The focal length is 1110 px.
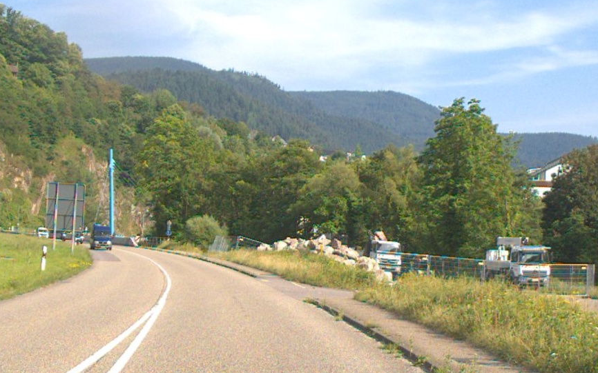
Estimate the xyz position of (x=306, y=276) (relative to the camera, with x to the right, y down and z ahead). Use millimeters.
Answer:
(345, 3876, 50318)

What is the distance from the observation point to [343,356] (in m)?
16.3

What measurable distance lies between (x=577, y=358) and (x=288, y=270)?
1584 inches

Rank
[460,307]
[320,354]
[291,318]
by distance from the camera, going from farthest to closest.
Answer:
[291,318], [460,307], [320,354]

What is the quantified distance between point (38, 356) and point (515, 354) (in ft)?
22.1

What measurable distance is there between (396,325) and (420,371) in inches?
300

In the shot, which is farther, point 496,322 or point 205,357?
point 496,322

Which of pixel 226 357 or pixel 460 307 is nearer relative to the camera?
pixel 226 357

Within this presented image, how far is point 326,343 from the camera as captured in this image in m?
18.6

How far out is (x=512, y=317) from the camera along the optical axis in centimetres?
1814

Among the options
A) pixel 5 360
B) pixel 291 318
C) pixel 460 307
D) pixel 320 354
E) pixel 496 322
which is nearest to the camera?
pixel 5 360

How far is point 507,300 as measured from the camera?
20.7 m

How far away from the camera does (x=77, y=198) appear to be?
75336 millimetres

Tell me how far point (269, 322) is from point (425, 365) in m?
9.00

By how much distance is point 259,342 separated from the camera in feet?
60.5

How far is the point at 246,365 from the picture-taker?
14946 mm

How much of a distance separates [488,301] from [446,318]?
2.31m

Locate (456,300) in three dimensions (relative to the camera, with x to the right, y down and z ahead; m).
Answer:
(3.29, 2.27, 23.17)

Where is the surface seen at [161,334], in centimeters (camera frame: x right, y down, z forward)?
(-245, 252, 1984)

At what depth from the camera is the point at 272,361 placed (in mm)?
15338

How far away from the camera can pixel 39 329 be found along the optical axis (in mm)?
20098

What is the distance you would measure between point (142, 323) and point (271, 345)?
519 cm
